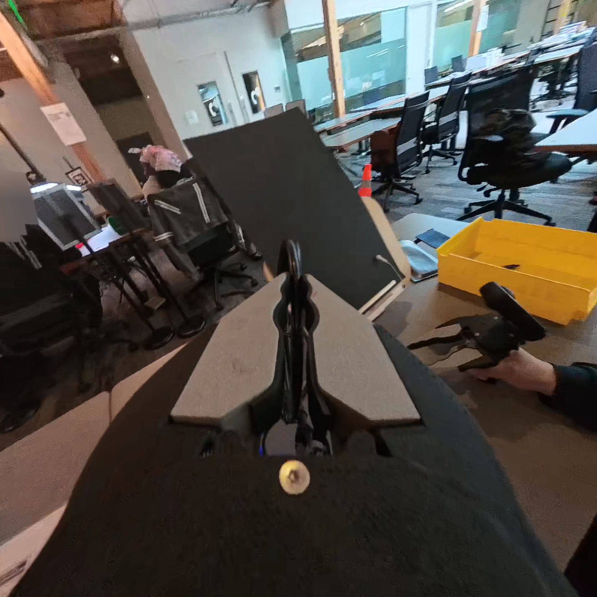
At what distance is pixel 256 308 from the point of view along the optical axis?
0.103m

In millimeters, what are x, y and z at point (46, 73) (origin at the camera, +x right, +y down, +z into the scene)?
(-4346, -3876, 4382)

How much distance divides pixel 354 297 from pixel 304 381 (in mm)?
281

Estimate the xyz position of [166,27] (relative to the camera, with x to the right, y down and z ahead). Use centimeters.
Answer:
(-249.8, -511.9, 482.5)

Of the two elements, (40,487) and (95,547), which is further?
(40,487)

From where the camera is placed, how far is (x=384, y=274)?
58.3 cm

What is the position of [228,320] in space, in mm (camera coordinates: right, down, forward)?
(-27, 9, 97)

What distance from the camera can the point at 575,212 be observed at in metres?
2.066

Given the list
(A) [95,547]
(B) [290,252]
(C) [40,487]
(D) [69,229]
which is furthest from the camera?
(D) [69,229]

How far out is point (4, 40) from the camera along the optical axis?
2.795 m

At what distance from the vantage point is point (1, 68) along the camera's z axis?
434.7 centimetres

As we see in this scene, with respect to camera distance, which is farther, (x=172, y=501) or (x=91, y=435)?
(x=91, y=435)

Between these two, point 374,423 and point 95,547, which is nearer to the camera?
point 95,547

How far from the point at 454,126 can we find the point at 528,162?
2339mm

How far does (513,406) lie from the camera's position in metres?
0.423

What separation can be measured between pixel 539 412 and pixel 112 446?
0.572 meters

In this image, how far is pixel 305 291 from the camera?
12.6 cm

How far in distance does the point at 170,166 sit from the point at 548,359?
2.140 meters

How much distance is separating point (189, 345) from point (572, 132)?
227.2 cm

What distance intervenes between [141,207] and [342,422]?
2.391 meters

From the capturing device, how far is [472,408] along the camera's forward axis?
43.5cm

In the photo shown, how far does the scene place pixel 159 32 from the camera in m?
4.796

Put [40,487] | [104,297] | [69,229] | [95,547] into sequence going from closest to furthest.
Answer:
[95,547] < [40,487] < [69,229] < [104,297]
